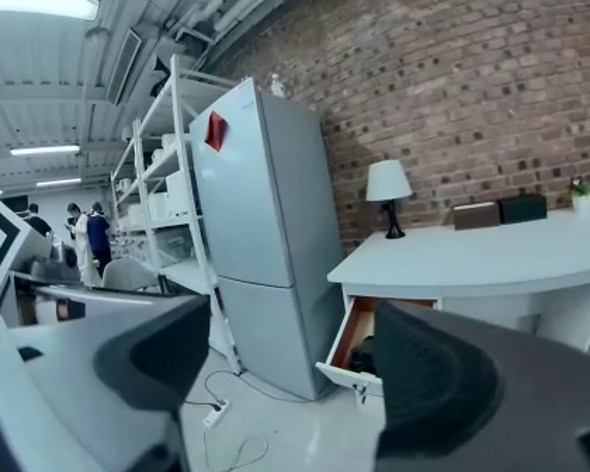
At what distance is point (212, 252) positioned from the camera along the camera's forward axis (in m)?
1.085

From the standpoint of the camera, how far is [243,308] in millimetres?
1055

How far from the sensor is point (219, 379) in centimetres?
122.3

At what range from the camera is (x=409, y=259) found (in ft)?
2.383

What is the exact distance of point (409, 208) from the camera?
3.398ft

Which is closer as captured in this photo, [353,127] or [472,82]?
[472,82]

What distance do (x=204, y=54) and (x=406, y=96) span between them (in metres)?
1.813

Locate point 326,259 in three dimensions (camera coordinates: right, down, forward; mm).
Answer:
(162, 121, 1099)

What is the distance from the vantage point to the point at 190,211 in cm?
104.4

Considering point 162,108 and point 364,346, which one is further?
point 162,108

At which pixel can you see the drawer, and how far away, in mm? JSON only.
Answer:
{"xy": [350, 342], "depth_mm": 746}

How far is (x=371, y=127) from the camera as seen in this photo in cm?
101.9

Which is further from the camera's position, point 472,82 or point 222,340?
point 222,340

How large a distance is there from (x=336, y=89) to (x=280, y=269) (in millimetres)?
1065

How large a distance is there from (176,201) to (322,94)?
3.725 feet

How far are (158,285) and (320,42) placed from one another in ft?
7.220

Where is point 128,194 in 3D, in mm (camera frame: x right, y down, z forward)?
(-1879, -394, 1979)

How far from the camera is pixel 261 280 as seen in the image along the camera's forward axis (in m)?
0.911
